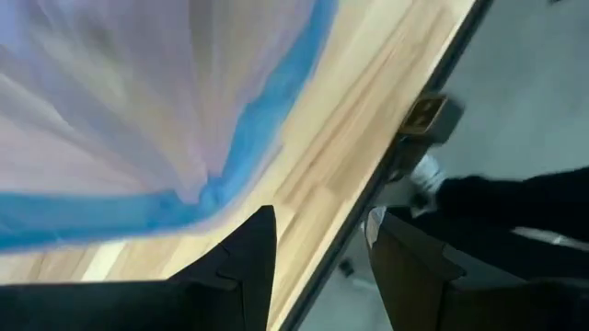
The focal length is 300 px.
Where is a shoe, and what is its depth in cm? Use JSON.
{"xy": [428, 176], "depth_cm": 109.9}
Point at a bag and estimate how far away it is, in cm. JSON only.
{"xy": [152, 84], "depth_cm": 27.0}
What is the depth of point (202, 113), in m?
0.283
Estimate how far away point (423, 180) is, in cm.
111.2
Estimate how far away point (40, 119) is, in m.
0.251
